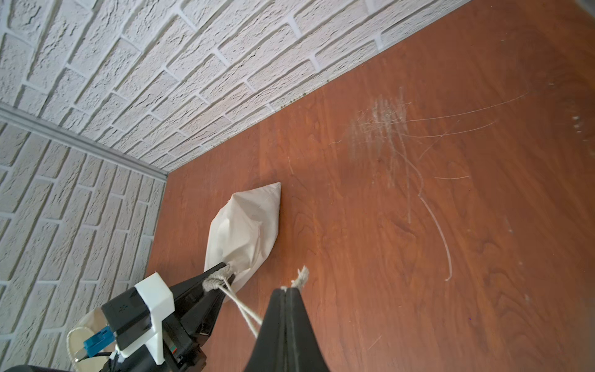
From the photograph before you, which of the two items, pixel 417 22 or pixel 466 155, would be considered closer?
pixel 466 155

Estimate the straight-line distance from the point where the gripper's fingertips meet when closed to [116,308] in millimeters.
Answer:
164

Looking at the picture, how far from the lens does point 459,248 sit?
28.3 centimetres

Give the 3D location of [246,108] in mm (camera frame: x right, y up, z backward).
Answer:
(-123, 209, -632)

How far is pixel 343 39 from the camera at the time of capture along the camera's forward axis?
18.48 inches

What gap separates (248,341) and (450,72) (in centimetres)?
60.2

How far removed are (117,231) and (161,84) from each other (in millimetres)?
527

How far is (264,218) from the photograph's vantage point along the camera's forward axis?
0.42 meters

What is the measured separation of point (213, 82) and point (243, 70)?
0.295 feet

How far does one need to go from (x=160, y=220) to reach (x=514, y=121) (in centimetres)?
96.2

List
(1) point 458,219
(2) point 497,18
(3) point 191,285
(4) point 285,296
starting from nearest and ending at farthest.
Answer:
(4) point 285,296 < (3) point 191,285 < (1) point 458,219 < (2) point 497,18

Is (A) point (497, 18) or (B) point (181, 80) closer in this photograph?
(A) point (497, 18)

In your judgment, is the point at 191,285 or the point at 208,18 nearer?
the point at 191,285

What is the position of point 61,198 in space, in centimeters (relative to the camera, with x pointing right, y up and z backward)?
(-70.3, -4.6, -65.0)

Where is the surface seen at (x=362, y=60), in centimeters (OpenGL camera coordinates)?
(18.4, 27.7, -50.7)

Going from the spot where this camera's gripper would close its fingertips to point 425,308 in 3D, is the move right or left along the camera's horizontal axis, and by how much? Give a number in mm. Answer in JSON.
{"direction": "right", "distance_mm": 187}

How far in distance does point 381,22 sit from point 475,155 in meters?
0.32

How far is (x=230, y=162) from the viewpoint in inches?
26.07

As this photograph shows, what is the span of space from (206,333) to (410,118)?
1.484 ft

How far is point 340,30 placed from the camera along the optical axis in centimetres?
45.5

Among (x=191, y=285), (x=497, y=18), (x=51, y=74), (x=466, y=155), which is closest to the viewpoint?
(x=191, y=285)

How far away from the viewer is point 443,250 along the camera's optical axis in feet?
0.96

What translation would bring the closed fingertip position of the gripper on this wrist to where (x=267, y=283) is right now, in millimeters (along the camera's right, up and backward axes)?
(-41, -144, -338)

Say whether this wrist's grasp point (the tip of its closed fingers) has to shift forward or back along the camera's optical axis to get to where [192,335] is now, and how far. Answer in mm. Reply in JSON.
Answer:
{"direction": "forward", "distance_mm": 141}

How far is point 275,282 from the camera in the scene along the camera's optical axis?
425mm

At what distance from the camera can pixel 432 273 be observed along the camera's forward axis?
0.29 meters

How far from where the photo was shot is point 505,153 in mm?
289
